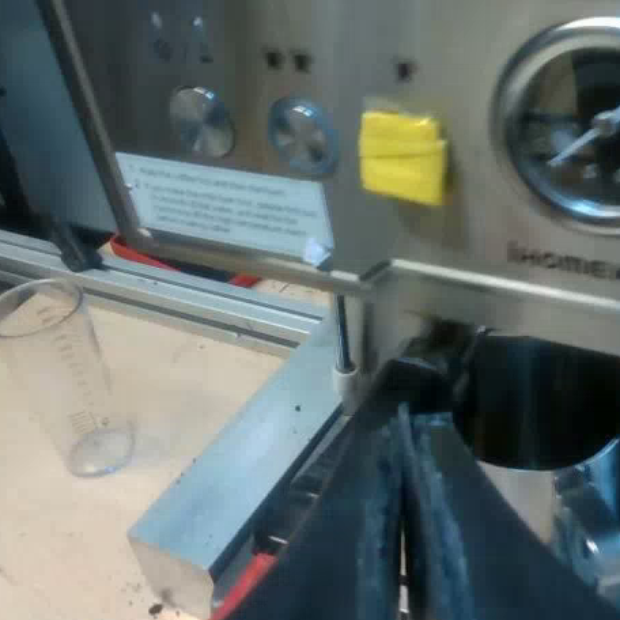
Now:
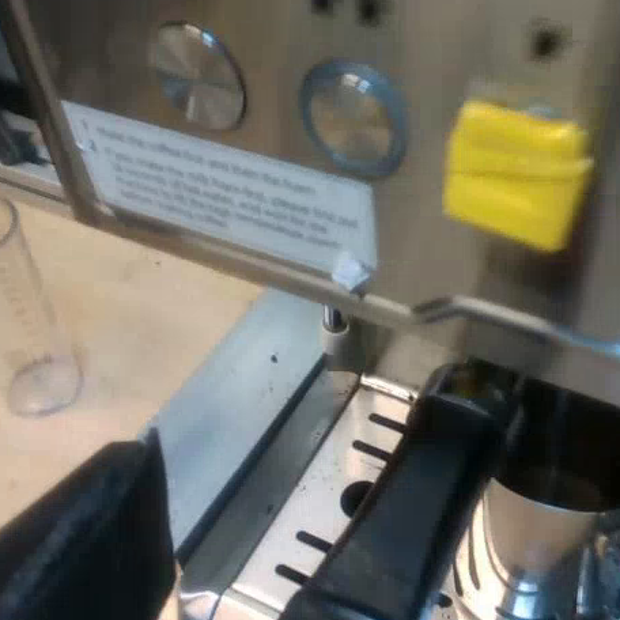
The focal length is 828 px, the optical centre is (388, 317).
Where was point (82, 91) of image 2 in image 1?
[128, 143]
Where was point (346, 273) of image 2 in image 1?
[312, 255]
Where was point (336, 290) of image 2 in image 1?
[308, 271]
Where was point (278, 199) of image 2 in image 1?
[261, 203]
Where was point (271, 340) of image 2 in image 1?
[294, 394]
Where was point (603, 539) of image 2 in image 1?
[558, 498]
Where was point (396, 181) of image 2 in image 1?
[335, 177]
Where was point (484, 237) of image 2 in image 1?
[397, 209]
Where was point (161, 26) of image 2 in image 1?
[178, 90]
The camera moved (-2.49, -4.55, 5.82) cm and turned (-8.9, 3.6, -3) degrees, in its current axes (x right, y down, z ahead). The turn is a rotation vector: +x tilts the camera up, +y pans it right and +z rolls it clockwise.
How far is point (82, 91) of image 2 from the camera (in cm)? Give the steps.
In image 1: (128, 143)
Lens distortion: small
Without the rotation = (128, 143) rotated by (8.9, -3.6, 3) degrees = (69, -19)
Disparity in y = -19 − 91 = -110 px
Pixels from centre = -19 − 317 = -336 px
Depth = (focal length × move down − pixels from centre × move ahead) ÷ disparity = (828 × (-4.55) − (-336) × 5.82) ÷ (-110) = (-3767.4 − (-1955.52)) ÷ (-110) = -1811.88 ÷ (-110) = 16.5 cm
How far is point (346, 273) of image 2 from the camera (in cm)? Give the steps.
In image 1: (312, 255)
Lens distortion: small
Without the rotation = (312, 255) rotated by (8.9, -3.6, 3) degrees = (263, 117)
Disparity in y = 117 − 273 = -156 px
Pixels from centre = 117 − 317 = -200 px
Depth = (focal length × move down − pixels from centre × move ahead) ÷ disparity = (828 × (-4.55) − (-200) × 5.82) ÷ (-156) = (-3767.4 − (-1164)) ÷ (-156) = -2603.4 ÷ (-156) = 16.7 cm
